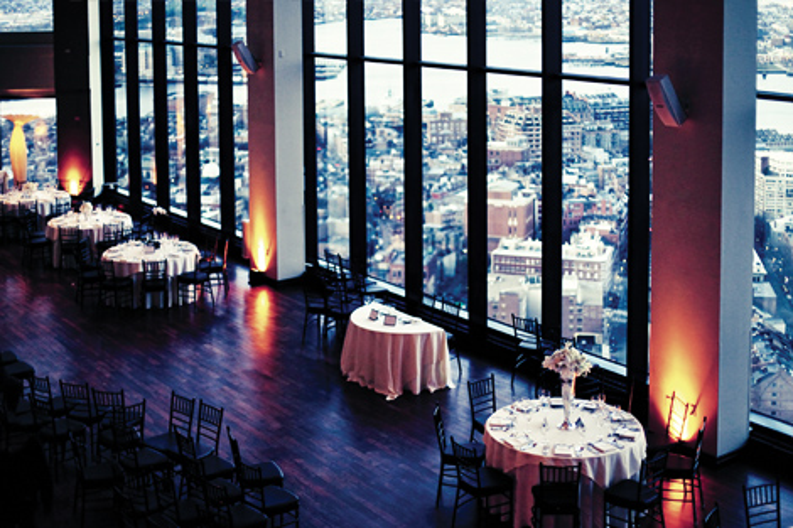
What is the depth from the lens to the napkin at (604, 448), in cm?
859.0
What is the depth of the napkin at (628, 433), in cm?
881.2
